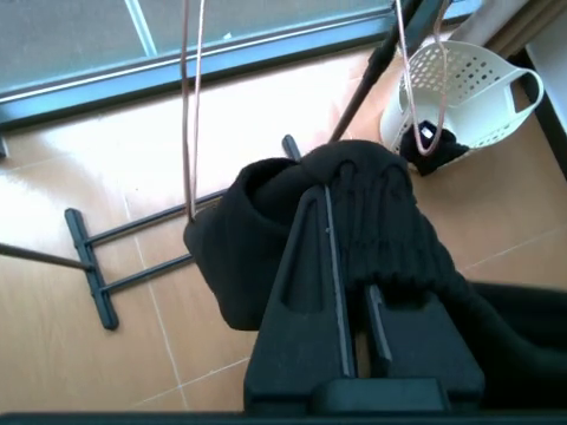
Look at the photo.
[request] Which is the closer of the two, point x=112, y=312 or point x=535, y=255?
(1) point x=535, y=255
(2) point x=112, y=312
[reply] (2) point x=112, y=312
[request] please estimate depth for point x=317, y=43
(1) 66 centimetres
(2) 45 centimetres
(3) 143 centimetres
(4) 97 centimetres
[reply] (3) 143 centimetres
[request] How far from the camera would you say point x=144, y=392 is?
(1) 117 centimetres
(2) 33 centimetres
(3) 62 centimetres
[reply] (1) 117 centimetres
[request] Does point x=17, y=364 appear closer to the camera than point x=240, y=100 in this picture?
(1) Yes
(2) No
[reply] (1) Yes
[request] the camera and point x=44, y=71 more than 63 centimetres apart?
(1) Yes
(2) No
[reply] (1) Yes
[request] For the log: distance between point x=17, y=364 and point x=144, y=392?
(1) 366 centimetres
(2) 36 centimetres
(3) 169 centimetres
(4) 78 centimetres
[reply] (2) 36 centimetres
